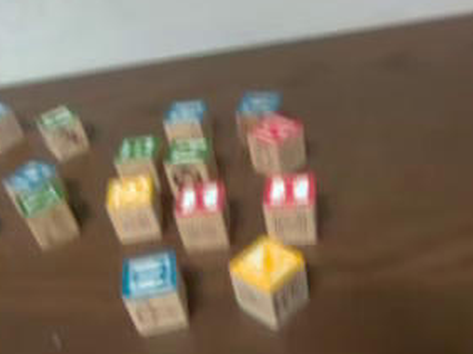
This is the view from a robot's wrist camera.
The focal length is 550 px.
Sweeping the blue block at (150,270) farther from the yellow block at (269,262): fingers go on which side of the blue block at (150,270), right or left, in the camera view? Right
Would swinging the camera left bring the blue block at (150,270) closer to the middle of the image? Yes
